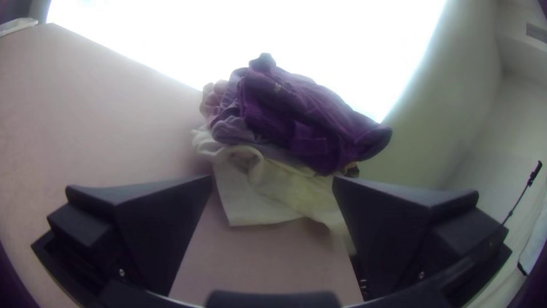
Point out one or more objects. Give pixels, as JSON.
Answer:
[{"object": "pole", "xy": [530, 180]}]

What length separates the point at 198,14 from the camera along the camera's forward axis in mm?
539

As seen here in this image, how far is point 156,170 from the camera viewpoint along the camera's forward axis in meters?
0.22

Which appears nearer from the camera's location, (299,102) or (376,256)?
(376,256)

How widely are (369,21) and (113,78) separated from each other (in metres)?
0.81

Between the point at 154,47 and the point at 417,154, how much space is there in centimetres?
132.6

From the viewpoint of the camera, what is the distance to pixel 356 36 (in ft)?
1.98

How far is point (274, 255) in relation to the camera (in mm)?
205

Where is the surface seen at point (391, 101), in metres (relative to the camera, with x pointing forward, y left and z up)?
(0.717, -0.499, 0.126)

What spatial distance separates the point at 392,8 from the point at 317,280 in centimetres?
85.9

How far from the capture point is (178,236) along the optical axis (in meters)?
0.07

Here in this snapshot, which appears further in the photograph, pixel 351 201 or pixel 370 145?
pixel 370 145

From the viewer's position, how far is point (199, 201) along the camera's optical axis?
0.09m

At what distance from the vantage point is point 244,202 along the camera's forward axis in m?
0.23

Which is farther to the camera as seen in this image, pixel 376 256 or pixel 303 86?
pixel 303 86

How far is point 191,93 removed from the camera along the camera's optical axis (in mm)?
474

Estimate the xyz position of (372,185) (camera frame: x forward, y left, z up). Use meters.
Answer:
(0.071, -0.041, -0.023)

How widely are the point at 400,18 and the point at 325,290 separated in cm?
87.5
